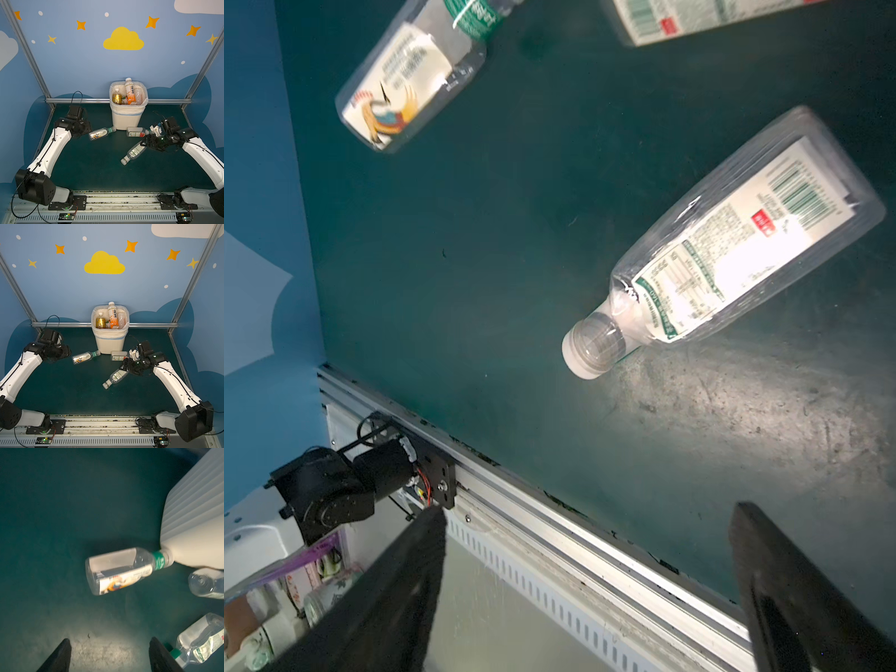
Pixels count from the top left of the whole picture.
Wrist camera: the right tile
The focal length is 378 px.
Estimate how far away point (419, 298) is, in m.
0.46
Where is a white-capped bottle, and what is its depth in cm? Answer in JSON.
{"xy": [727, 244], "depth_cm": 18.4}
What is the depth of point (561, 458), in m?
0.36
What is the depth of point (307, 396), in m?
0.71
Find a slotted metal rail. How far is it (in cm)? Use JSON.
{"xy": [564, 558], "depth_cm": 38.6}
